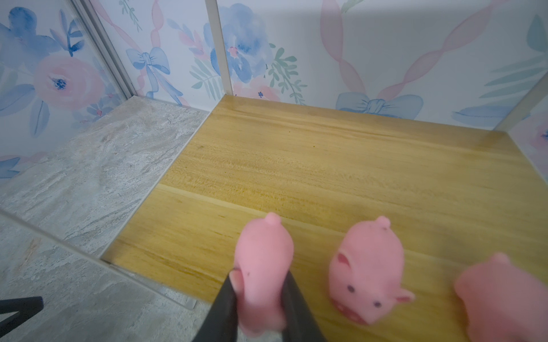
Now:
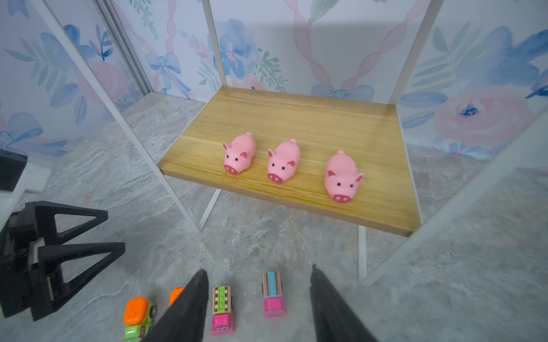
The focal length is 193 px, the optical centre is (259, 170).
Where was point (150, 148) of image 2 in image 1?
[128, 170]
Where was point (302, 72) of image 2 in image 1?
[327, 76]
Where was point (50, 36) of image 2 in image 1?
out of view
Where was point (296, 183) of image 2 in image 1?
[395, 318]
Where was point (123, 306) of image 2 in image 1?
out of view
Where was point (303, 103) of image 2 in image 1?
[356, 126]
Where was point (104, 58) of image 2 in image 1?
[72, 53]
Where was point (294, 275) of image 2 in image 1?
out of view
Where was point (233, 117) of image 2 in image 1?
[247, 149]
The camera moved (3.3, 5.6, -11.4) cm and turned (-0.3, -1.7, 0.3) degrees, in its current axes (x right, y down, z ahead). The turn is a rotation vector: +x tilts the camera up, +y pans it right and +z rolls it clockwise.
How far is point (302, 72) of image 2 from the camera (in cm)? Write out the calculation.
Same point in image 1: (327, 76)
Lens distortion: small, but non-square pixels can throw off triangulation
Depth ≈ 47.9 cm
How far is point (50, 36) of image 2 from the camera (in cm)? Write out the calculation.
Same point in image 1: out of view, so can't triangulate
Depth ≈ 49.0 cm
